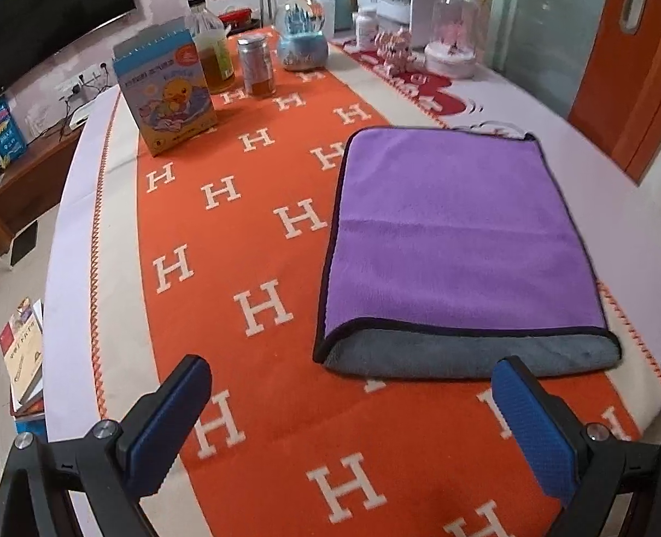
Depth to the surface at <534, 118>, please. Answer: 469 mm.
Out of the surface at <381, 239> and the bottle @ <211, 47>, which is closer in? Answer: The surface at <381, 239>.
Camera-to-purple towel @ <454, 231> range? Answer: 334 mm.
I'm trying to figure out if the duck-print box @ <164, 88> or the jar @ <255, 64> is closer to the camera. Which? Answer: The duck-print box.
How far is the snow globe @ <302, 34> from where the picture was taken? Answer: 526 mm.
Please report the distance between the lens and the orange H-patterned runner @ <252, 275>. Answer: 329 mm.
